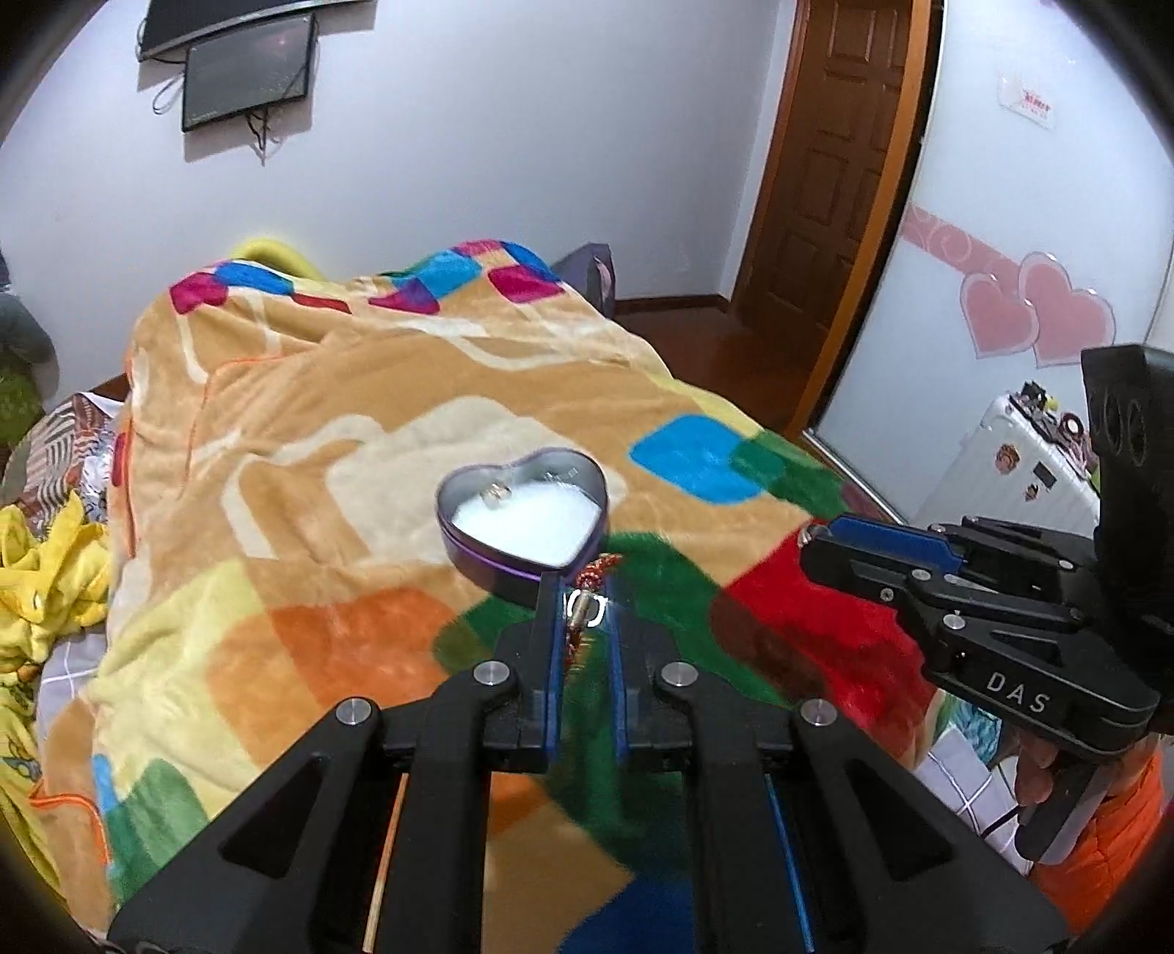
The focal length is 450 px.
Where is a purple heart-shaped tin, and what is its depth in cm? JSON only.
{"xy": [511, 577], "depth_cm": 22.2}
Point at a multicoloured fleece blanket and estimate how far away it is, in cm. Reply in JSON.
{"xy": [295, 425], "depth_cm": 30.5}
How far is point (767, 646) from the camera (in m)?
0.218
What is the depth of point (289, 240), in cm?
101.8
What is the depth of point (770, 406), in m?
1.574
